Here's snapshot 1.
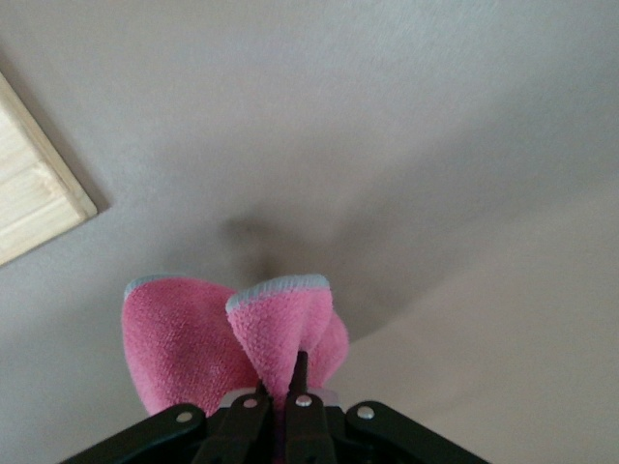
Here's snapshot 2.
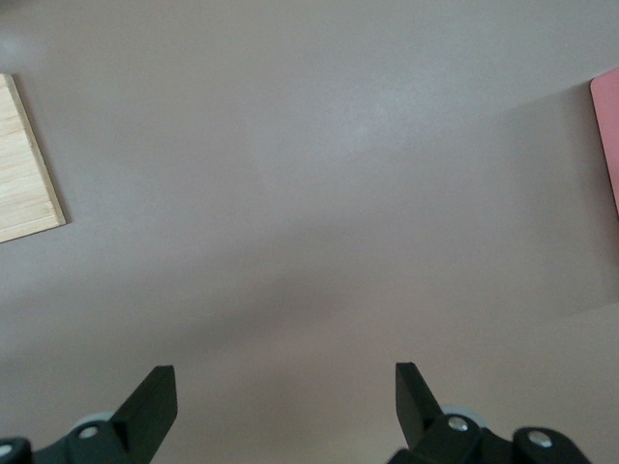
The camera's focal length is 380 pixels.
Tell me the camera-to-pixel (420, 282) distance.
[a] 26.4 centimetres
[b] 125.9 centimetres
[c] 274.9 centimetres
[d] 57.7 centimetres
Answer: [d] 57.7 centimetres
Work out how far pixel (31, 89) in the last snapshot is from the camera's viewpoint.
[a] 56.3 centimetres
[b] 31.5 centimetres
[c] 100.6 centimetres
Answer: [a] 56.3 centimetres
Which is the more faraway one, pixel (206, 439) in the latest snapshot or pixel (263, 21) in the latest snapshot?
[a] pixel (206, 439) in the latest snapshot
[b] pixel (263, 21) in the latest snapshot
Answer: [a] pixel (206, 439) in the latest snapshot
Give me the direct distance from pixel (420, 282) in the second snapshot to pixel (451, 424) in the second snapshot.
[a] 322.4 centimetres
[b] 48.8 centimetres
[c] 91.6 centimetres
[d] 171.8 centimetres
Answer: [b] 48.8 centimetres
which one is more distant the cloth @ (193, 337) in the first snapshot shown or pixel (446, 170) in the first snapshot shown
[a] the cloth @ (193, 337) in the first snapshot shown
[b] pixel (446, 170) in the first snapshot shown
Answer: [b] pixel (446, 170) in the first snapshot shown
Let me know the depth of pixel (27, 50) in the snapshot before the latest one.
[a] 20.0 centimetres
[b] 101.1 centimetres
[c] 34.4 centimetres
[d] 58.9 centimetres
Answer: [a] 20.0 centimetres
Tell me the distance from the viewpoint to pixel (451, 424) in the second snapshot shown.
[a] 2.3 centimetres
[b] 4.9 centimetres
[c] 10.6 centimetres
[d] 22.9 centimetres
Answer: [c] 10.6 centimetres
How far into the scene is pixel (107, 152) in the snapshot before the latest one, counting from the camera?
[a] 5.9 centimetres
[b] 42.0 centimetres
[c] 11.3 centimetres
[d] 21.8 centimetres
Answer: [d] 21.8 centimetres
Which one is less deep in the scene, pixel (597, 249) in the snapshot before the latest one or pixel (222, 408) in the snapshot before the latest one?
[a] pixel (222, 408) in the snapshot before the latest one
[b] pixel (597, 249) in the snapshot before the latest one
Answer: [a] pixel (222, 408) in the snapshot before the latest one
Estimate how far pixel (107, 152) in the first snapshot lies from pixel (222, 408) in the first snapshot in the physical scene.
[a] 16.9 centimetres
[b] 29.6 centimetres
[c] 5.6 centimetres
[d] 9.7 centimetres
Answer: [a] 16.9 centimetres
